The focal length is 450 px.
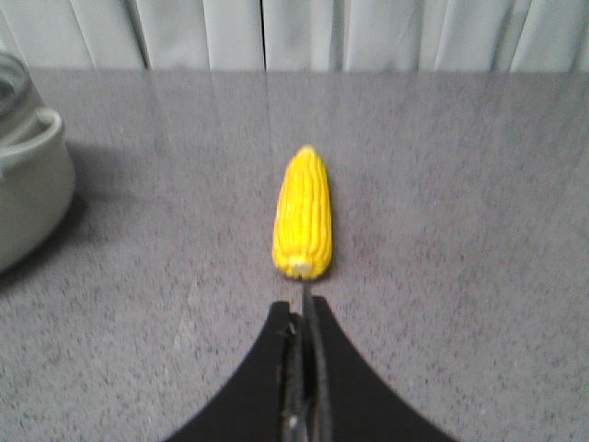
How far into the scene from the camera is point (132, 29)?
0.707 m

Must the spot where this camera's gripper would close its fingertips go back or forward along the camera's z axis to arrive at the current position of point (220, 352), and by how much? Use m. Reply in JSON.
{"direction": "forward", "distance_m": 0.227}

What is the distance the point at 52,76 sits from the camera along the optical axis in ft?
2.383

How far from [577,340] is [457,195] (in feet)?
0.591

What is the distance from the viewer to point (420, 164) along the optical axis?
1.722 ft

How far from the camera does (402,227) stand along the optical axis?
1.457 feet

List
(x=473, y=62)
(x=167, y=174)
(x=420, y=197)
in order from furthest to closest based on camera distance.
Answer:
(x=473, y=62), (x=167, y=174), (x=420, y=197)

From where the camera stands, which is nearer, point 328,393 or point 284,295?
point 328,393

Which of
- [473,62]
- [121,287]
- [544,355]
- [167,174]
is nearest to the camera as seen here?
[544,355]

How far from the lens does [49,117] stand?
0.378m

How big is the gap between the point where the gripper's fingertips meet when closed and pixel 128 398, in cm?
25.3

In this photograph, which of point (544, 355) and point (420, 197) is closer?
point (544, 355)

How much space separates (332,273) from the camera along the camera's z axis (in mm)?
401

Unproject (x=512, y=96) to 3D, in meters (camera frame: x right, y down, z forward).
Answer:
(0.313, -0.162, 0.648)

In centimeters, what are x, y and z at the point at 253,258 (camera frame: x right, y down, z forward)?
(-3.5, 4.4, 41.7)

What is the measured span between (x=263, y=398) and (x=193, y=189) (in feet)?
1.449

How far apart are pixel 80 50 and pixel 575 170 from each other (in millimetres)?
722

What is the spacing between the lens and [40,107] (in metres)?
0.391

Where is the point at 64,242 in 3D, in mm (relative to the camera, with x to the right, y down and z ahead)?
(-217, 31, 437)

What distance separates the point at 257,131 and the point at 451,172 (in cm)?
24.6

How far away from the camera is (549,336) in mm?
349

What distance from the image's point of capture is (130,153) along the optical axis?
0.554 m

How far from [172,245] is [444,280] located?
249 millimetres

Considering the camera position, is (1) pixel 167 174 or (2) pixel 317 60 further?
(2) pixel 317 60

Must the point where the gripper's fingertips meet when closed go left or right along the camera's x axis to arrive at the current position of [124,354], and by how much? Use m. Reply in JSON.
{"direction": "left", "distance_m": 0.129}

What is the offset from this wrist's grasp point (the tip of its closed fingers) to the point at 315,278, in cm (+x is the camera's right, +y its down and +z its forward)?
(1.8, 2.8, 28.1)

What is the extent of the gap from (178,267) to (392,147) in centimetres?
29.6
